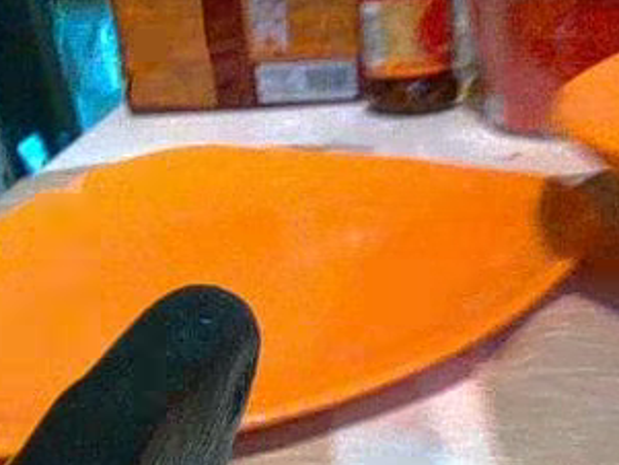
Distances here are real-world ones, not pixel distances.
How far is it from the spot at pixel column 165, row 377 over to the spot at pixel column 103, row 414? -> 0.8 centimetres
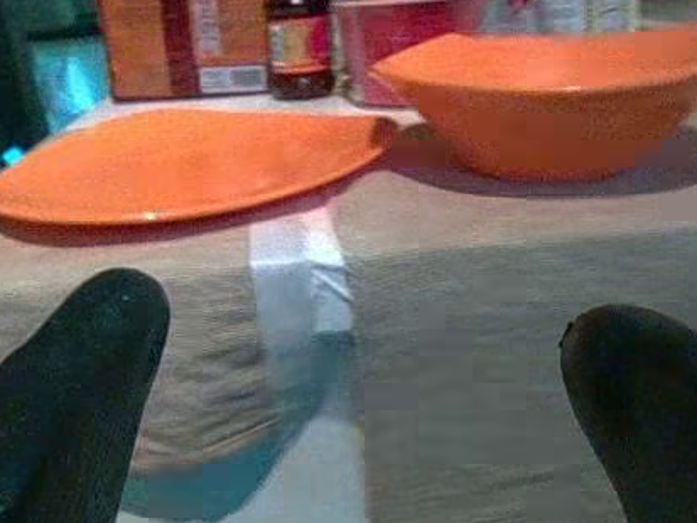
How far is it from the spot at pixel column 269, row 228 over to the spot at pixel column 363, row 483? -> 14.4 centimetres
